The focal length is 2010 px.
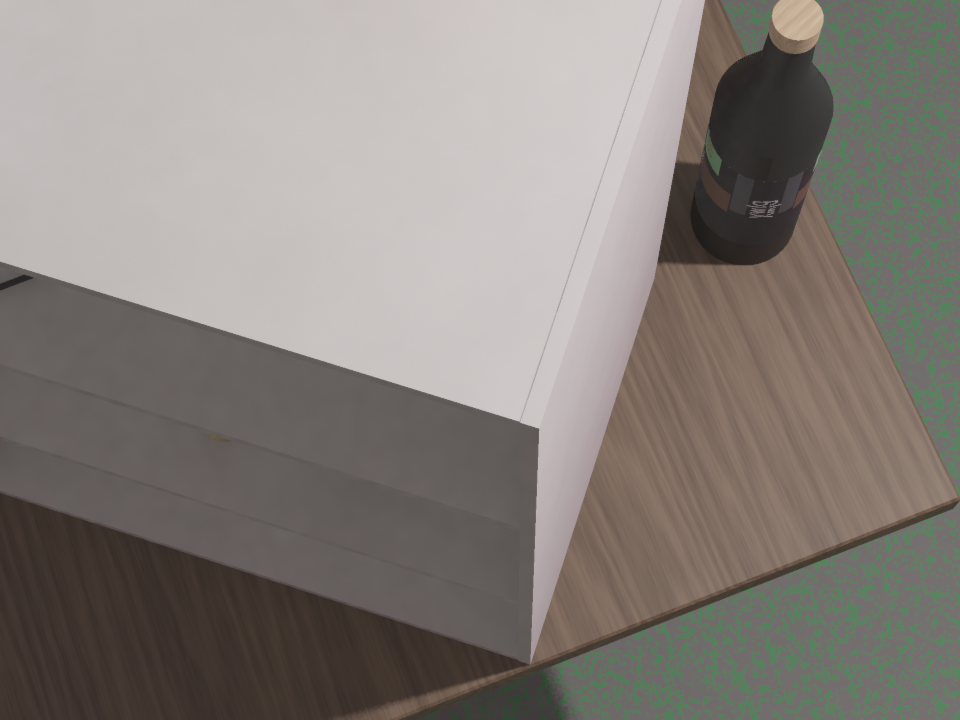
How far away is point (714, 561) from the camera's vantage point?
4.520 ft

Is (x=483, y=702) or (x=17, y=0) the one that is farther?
(x=483, y=702)

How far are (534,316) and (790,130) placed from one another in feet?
1.502

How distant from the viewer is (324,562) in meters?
1.374

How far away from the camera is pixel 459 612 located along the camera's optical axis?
4.465ft

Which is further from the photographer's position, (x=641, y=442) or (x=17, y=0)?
(x=641, y=442)

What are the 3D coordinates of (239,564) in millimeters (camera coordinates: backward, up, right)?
(-1374, -140, -164)

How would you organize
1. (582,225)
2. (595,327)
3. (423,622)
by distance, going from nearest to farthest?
1. (582,225)
2. (595,327)
3. (423,622)

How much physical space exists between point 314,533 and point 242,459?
6.4 centimetres

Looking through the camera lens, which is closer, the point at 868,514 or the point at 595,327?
the point at 595,327

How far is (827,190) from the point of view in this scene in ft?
7.105

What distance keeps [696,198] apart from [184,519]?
42.1cm

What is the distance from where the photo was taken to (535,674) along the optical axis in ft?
6.575

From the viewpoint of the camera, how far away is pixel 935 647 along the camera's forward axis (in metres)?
2.006

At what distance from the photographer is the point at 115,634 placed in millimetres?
1369

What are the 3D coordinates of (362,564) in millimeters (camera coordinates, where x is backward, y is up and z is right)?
(-1373, -140, -80)

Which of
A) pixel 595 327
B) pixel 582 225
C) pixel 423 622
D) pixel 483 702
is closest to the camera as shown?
pixel 582 225

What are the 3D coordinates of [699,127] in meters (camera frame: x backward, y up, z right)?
(-1.482, 0.171, 0.162)

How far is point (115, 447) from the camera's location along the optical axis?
1212mm

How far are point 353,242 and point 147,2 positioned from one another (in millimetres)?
150

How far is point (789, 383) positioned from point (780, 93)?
0.261 m

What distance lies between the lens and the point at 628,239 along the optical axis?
3.380 feet

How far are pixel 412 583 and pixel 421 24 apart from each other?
56.3 cm
